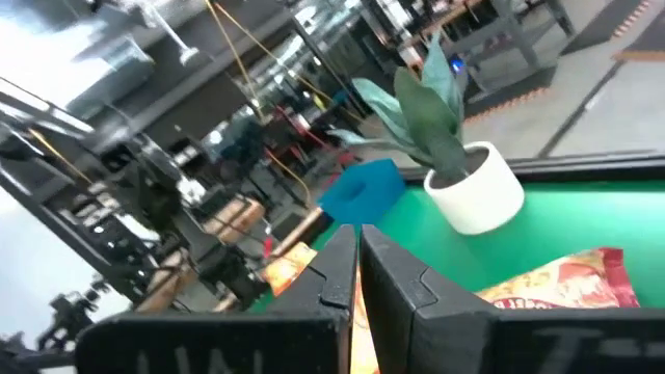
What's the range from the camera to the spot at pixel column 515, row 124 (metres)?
2.285 m
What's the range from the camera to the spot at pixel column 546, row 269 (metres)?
0.269 m
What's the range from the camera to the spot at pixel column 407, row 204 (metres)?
0.568 m
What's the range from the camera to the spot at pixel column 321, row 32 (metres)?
3.679 m
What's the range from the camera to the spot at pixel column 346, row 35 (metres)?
3.782 m
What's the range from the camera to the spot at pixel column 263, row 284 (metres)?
0.714 m
